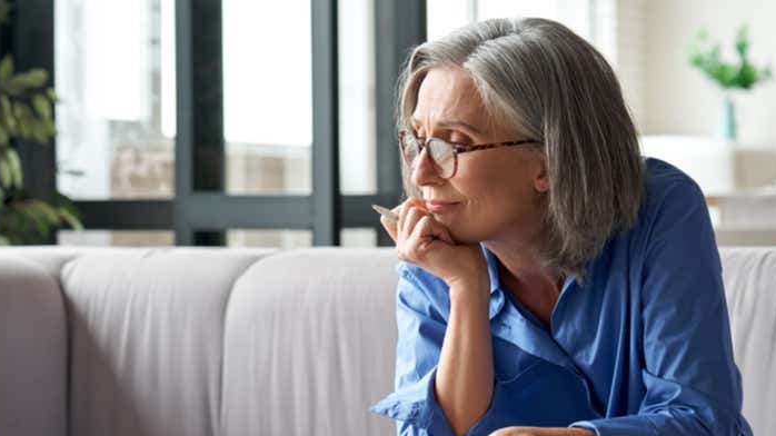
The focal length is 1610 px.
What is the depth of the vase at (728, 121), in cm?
883.6
